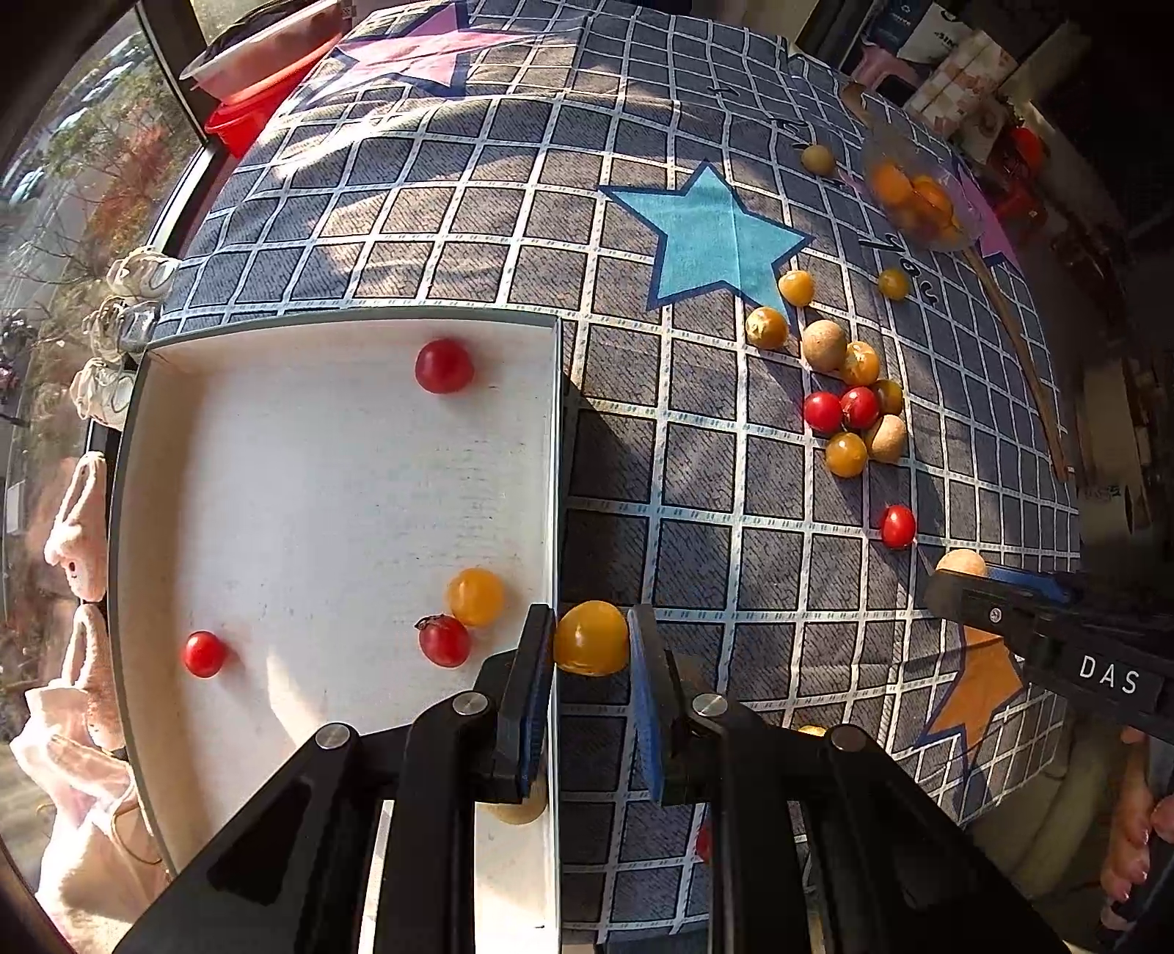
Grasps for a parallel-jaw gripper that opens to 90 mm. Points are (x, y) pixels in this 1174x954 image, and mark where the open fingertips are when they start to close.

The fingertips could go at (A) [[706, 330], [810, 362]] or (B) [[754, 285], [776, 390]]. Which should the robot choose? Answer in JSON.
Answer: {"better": "B", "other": "blocked"}

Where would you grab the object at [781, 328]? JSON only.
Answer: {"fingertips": [[754, 305], [764, 365]]}

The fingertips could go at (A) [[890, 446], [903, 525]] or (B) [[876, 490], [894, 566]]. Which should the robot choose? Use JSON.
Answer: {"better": "B", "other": "finger_hits_object"}

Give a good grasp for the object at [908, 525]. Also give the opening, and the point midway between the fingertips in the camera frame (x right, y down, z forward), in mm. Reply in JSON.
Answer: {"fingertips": [[885, 487], [894, 568]], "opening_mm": 44, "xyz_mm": [161, 14, 204]}

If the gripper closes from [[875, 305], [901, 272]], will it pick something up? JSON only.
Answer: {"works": true}

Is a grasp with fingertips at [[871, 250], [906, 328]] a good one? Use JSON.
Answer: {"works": true}

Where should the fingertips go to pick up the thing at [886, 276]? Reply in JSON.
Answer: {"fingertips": [[875, 267], [904, 308]]}

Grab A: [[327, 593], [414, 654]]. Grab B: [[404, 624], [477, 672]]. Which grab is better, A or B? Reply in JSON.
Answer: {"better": "B", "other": "finger_hits_object"}

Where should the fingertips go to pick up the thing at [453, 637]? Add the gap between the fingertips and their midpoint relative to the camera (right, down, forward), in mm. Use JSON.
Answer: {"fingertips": [[419, 580], [509, 647]], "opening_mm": 45, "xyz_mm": [-50, 44, 169]}

